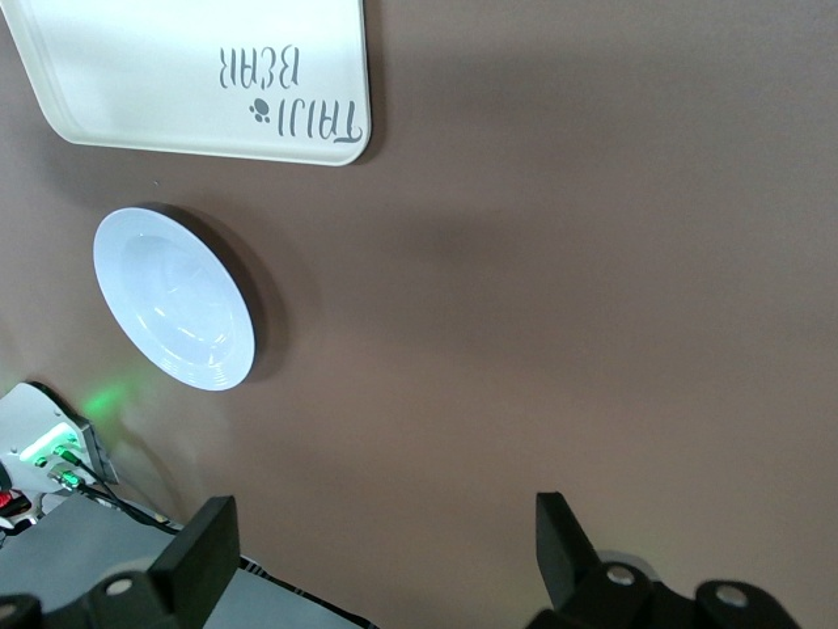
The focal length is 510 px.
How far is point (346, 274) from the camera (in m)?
0.47
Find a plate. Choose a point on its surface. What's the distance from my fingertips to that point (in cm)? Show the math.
Where the fingertips would meet: at (388, 501), depth: about 16.4 cm
Plate: at (173, 298), depth: about 57.6 cm
Forward = object depth - fingertip depth = 57.6 - 16.4 = 41.2 cm
Right of the fingertips: about -27.3 cm
Down from the fingertips: about -8.1 cm
Straight-line distance = sqrt(forward^2 + right^2 + down^2) = sqrt(41.2^2 + (-27.3)^2 + (-8.1)^2) = 50.1 cm
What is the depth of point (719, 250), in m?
0.33
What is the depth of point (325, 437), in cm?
59.8
